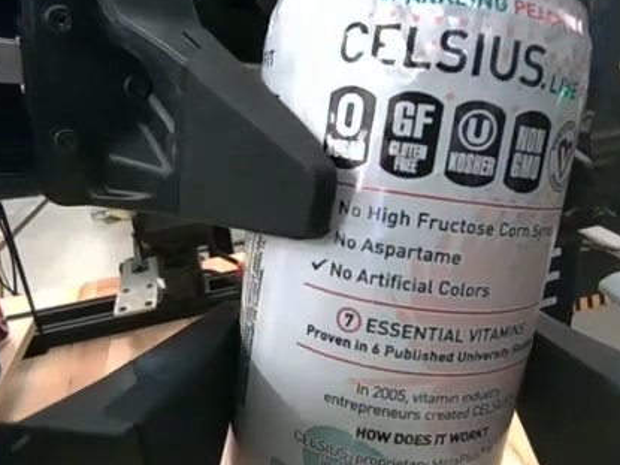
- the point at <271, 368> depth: 7.8cm
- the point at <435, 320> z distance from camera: 6.9cm
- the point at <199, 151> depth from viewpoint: 8.0cm
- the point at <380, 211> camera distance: 6.7cm
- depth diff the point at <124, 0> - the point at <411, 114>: 2.6cm
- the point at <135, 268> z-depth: 69.8cm
